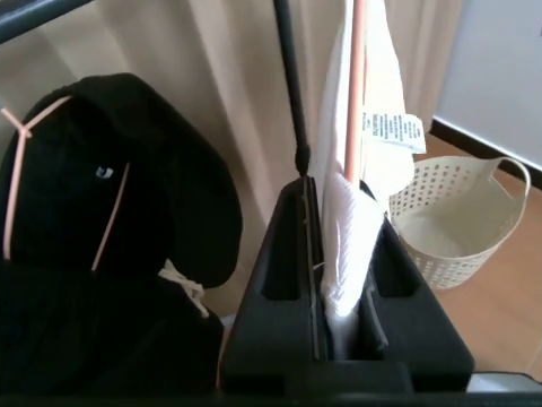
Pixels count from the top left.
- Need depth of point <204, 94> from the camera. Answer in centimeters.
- ~68.1 cm
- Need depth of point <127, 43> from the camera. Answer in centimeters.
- ~54.9 cm
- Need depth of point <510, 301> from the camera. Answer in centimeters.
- ~117.3 cm
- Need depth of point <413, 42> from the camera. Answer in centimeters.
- ~106.5 cm
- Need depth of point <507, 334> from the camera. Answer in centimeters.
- ~111.8 cm
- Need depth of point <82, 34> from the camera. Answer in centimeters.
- ~50.7 cm
